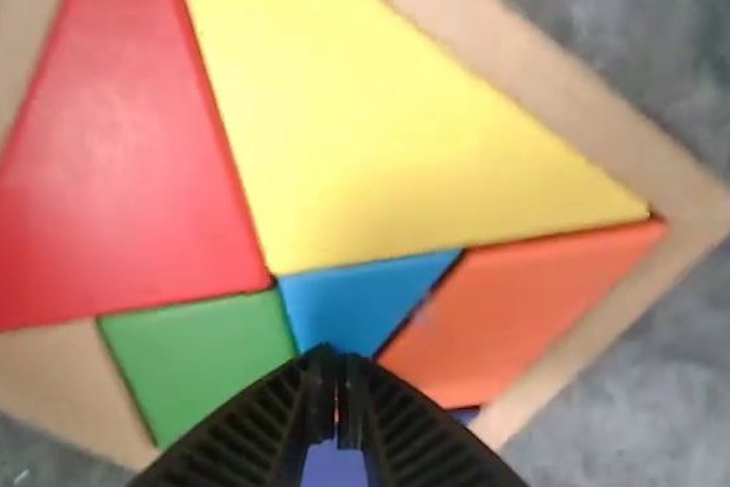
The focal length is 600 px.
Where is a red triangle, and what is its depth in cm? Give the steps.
Pixel: (114, 210)
Edge pixels: (59, 13), (107, 311)
Size in pixels = √((107 - 59)² + (311 - 13)²) = 302 px
Physical size ≈ 5.7 cm
Depth = focal length · physical size / size in pixels = 600 · 5.7 / 302 = 11.3 cm
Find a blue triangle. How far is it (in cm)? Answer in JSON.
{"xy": [349, 308], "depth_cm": 12.5}
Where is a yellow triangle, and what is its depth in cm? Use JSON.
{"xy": [376, 150], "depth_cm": 10.9}
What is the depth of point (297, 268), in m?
0.121
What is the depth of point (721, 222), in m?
0.117
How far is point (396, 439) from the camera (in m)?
0.102
